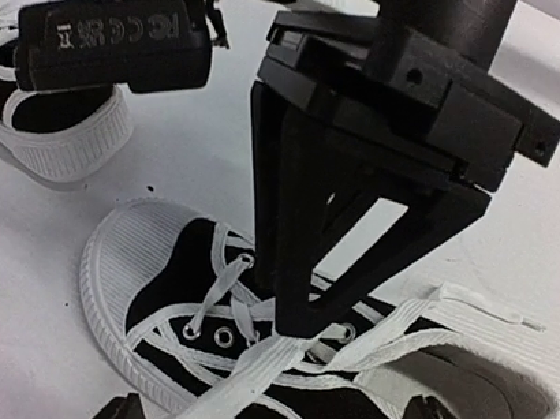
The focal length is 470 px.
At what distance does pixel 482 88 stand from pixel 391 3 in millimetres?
37

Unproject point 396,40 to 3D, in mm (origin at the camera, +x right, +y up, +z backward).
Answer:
(24, 35, -90)

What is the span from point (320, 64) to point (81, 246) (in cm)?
19.9

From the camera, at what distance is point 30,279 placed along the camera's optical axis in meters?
0.24

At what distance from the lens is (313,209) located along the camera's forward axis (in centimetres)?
12.9

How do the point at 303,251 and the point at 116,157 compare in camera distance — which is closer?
the point at 303,251

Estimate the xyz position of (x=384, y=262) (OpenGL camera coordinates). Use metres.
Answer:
(0.033, -0.017, -0.144)

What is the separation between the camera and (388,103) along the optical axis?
4.48 inches

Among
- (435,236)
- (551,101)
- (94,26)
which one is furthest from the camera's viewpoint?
(551,101)

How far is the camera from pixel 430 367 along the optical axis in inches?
8.14

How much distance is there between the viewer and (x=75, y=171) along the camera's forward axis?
0.27 metres

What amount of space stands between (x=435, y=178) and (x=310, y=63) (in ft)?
0.15

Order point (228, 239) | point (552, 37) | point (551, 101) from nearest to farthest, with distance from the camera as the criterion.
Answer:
point (228, 239) < point (551, 101) < point (552, 37)

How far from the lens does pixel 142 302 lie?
206 mm

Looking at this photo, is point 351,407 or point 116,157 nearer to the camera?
point 351,407

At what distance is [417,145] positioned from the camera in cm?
11.8

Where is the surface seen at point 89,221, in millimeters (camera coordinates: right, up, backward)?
(-117, -8, -270)

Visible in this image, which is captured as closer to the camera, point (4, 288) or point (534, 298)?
point (4, 288)

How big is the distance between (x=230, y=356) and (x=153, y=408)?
0.06 meters

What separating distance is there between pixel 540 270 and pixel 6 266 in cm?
34.5

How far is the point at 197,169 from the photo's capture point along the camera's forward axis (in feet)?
0.98

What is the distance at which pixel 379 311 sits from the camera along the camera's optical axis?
19.3cm

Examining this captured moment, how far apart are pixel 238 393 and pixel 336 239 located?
0.07 meters
